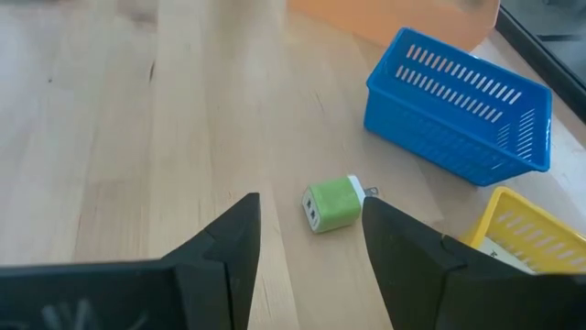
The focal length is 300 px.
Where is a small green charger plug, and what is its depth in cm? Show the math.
Pixel: (332, 201)
Endpoints: (335, 180), (347, 225)
Size in the image = √((347 − 335)² + (225 − 180)²) = 47 px
Actual size ≈ 3.4 cm
Depth = focal length × actual size ÷ size in the image = 300 × 3.4 ÷ 47 = 21.7 cm
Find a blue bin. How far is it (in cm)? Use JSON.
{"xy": [454, 108], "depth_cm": 32.7}
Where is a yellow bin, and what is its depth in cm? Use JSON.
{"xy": [544, 243], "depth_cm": 20.7}
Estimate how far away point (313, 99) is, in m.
0.309
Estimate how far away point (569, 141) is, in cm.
33.2
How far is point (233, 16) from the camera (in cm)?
36.8
